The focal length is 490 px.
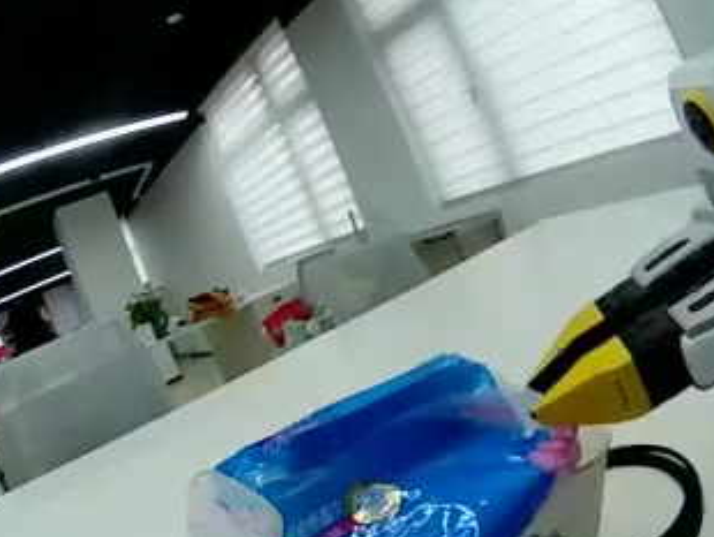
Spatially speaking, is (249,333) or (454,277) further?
(249,333)

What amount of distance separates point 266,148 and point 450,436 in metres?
4.004

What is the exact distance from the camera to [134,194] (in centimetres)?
577.4

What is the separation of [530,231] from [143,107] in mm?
3640

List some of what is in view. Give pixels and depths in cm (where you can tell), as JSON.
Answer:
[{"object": "blue plastic-wrapped tissue pack", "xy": [397, 482], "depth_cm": 13.9}, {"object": "coiled black cable", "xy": [671, 512]}, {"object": "white printed cup", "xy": [563, 535], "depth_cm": 18.6}]

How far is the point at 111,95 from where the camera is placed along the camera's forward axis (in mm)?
3458

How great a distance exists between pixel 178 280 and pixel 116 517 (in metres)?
5.662

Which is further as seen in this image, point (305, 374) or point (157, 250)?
point (157, 250)

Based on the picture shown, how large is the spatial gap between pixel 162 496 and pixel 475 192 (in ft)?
8.186

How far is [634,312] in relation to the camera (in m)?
0.185

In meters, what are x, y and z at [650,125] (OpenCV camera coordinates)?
(1.372, -0.689, 1.901)

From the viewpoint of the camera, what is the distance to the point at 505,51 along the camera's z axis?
2.289 meters

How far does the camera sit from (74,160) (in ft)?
13.819

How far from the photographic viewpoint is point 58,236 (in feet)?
15.601

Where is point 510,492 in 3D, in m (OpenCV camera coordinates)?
(0.050, 0.068, 0.137)

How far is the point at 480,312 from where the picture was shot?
2.827 ft

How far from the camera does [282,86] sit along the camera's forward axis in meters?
3.554
